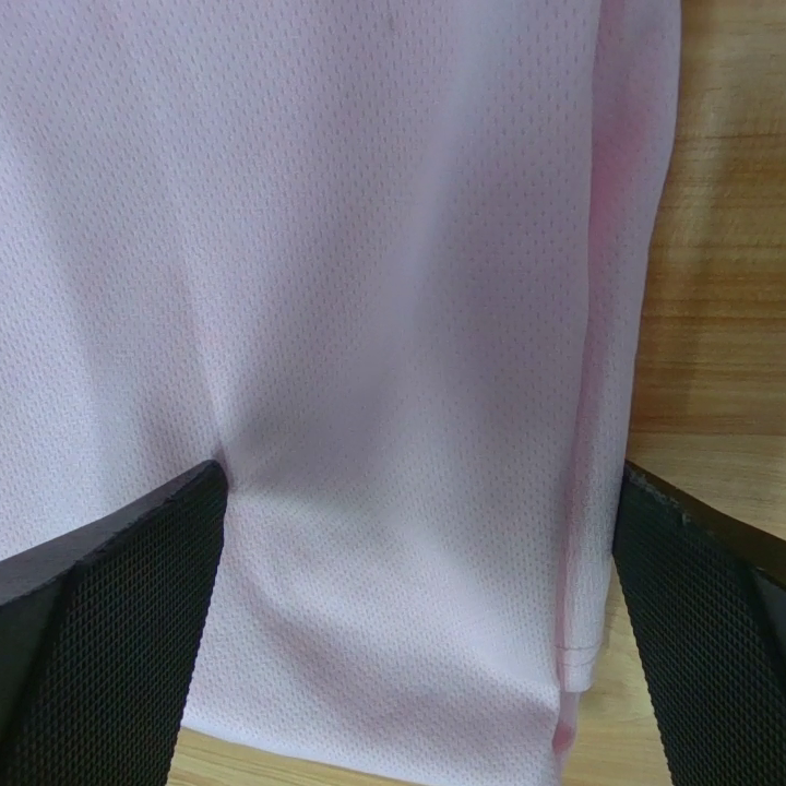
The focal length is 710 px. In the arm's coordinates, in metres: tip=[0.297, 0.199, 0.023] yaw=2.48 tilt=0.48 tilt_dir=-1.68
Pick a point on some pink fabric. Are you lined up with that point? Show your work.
Pink fabric: pixel (152, 236)
Going straight down, the gripper lands at: (419, 471)
Gap right in the picture ~ -0.052 m
Gap up in the picture ~ 0.048 m
Picture right, in the arm's axes = (cos(yaw), sin(yaw)) = (cos(2.48), sin(2.48)) = (-0.789, 0.614)
Picture up, in the arm's axes = (-sin(yaw), cos(yaw)) = (-0.614, -0.789)
Move = gap right * picture right + gap up * picture up = -0.052 * (-0.789, 0.614) + 0.048 * (-0.614, -0.789) = (0.012, -0.070) m
Goal = tip + move = (0.297, 0.199) + (0.012, -0.070) = (0.309, 0.129) m
Distance to move = sqrt(0.012**2 + (-0.070)**2) = 0.071 m
Lined up (within 0.02 m)? 0.071 >= 0.02, so no
